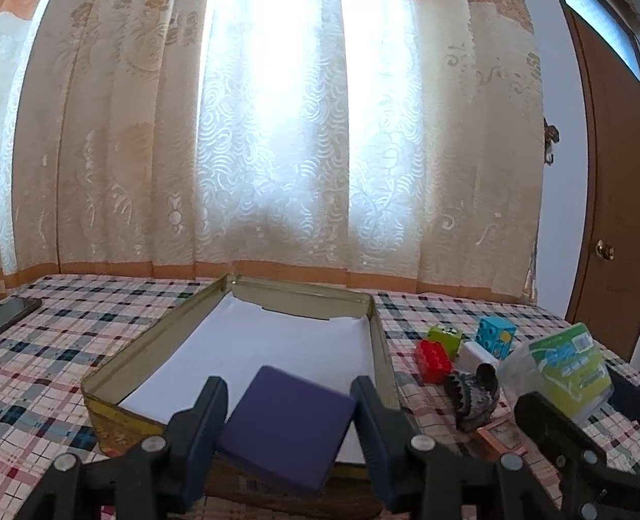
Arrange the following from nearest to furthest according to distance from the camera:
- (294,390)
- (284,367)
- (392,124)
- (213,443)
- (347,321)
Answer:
(213,443)
(294,390)
(284,367)
(347,321)
(392,124)

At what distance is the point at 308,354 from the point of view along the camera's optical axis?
1.027ft

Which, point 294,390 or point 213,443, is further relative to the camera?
point 294,390

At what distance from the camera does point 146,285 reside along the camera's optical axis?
1.576 ft

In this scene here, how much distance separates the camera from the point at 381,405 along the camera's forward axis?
0.304 ft

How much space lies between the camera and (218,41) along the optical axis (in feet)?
1.41

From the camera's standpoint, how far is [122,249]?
1.664 ft

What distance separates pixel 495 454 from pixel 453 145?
53.7cm

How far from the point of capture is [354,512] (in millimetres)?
128

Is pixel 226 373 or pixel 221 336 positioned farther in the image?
pixel 221 336

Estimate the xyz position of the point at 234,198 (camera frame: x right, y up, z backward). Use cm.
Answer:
(-14.7, 11.1, -53.0)

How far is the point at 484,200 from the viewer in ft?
1.87

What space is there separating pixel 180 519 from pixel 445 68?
741 millimetres

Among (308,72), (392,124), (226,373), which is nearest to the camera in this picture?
(226,373)

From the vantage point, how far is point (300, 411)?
9.6cm

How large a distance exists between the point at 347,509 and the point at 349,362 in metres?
0.18

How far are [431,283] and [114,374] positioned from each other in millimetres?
579

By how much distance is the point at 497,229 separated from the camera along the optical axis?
589mm

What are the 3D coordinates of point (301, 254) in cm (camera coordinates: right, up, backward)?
(-3.4, 1.0, -56.7)

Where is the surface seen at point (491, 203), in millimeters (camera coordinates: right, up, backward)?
(356, 127, -572)

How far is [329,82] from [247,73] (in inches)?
5.64

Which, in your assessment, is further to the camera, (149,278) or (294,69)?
(149,278)

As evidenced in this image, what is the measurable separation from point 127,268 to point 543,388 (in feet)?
2.04
